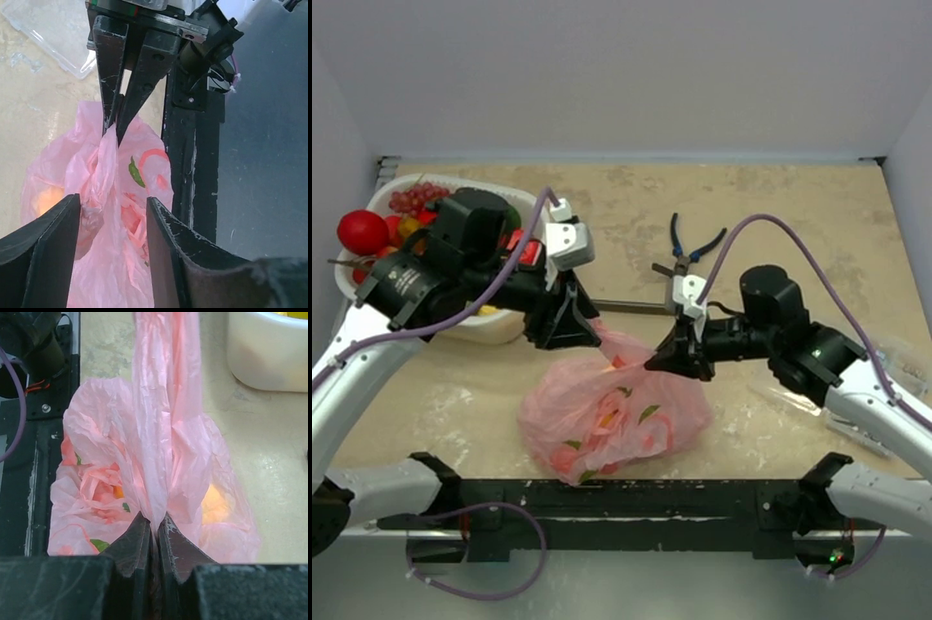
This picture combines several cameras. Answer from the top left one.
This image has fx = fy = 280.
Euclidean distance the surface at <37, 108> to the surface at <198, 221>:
34cm
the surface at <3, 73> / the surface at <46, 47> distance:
9cm
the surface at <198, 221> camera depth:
48cm
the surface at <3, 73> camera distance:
45cm
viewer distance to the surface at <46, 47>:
49cm
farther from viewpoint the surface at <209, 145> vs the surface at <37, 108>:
the surface at <209, 145>
